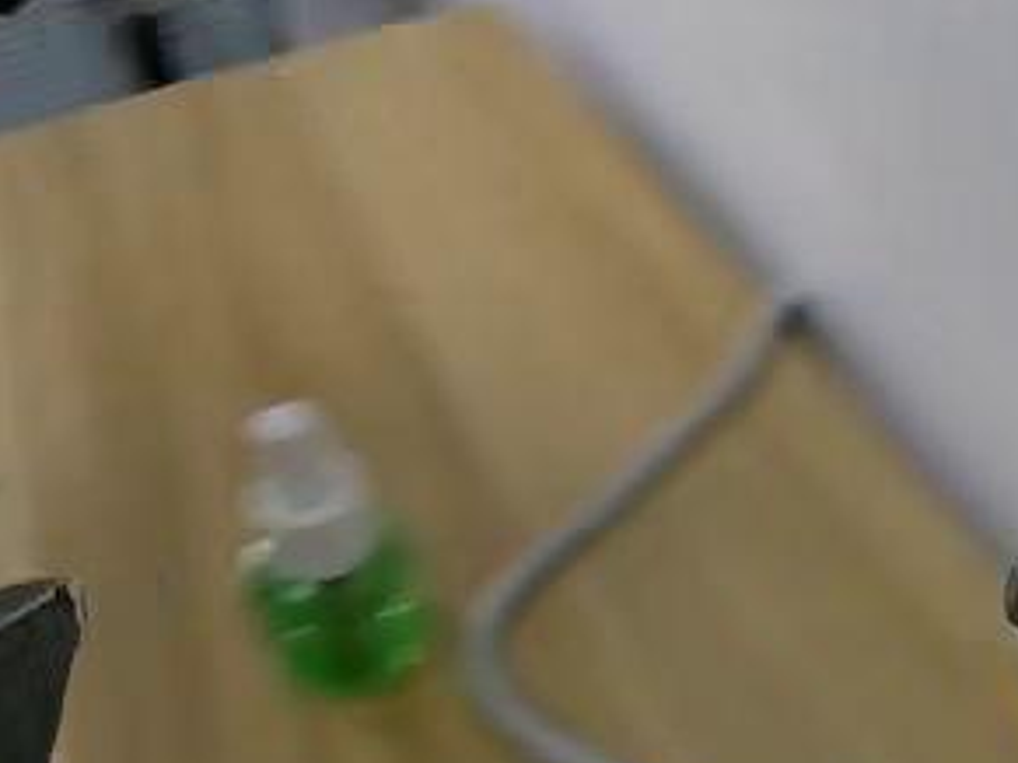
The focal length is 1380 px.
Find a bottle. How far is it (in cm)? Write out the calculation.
Position in the image: (334, 586)
Edge pixels: (242, 576), (394, 525)
Span in pixels = √((394 - 242)² + (576 - 525)²) = 160 px
Real span ≈ 3.8 cm
Distance = focal length · real span / span in pixels = 1380 · 3.8 / 160 = 32.8 cm
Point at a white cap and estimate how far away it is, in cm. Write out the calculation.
Position in the image: (309, 505)
Edge pixels: (276, 408), (331, 574)
Span in pixels = √((331 - 276)² + (574 - 408)²) = 175 px
Real span ≈ 4.0 cm
Distance = focal length · real span / span in pixels = 1380 · 4.0 / 175 = 31.5 cm
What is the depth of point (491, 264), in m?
0.492
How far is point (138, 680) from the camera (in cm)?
37.5
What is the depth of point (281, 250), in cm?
52.0
